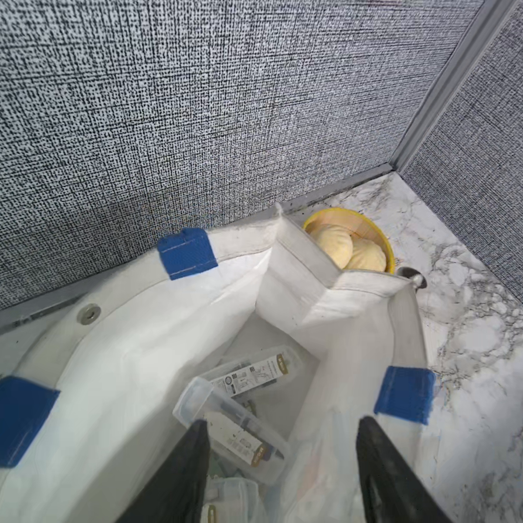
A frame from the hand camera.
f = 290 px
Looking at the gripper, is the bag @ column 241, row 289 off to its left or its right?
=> Left.
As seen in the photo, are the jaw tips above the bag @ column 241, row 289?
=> No.
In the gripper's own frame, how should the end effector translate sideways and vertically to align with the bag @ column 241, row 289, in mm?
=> You'd move 36 mm to the left and 64 mm down.
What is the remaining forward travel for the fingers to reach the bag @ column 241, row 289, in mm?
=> Around 189 mm to go.
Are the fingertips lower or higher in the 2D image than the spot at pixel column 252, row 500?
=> In the 2D image, the fingertips appear higher than the spot at pixel column 252, row 500.
